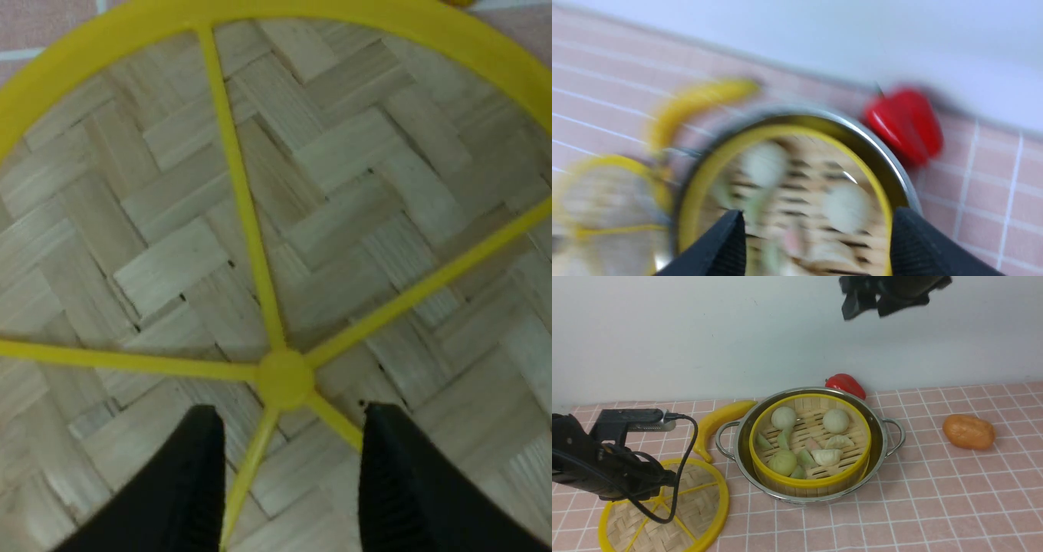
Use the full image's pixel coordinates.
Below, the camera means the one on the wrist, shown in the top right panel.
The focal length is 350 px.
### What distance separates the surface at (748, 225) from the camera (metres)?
around 0.358 metres

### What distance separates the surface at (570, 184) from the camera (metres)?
around 0.522 metres

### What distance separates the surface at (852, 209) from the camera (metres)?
around 0.329 metres

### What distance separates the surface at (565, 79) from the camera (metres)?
around 0.575 metres

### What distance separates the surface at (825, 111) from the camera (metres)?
around 0.382 metres

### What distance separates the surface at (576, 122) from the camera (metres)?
around 0.549 metres

